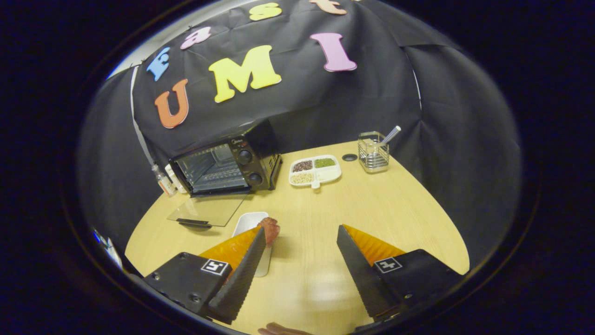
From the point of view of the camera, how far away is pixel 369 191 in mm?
339

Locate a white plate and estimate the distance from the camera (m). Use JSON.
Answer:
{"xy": [247, 221], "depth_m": 0.288}

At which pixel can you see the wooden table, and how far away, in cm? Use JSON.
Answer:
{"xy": [372, 209], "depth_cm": 28.6}

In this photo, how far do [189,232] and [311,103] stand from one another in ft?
2.44

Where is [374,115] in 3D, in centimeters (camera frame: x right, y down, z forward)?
(36.3, -31.3, 63.8)

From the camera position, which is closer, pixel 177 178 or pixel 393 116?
pixel 177 178

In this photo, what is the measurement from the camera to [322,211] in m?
0.32

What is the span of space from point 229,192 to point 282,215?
204mm

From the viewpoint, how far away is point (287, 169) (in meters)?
0.53

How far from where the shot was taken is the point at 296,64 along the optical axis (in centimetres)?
52.3

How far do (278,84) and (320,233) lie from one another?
0.68m

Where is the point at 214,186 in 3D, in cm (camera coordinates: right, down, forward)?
(-29.6, 6.7, 44.7)

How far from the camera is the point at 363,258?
0.259 ft

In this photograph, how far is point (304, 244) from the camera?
248 mm

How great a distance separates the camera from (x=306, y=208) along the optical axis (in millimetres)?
339

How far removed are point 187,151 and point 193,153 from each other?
3.7cm

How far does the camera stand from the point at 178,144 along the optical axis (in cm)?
66.7

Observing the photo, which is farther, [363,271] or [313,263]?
[313,263]

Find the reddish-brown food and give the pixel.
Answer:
[271,229]

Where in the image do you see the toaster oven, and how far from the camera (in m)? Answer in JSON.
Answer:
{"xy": [226, 164], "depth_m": 0.567}

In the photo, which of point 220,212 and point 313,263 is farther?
point 220,212
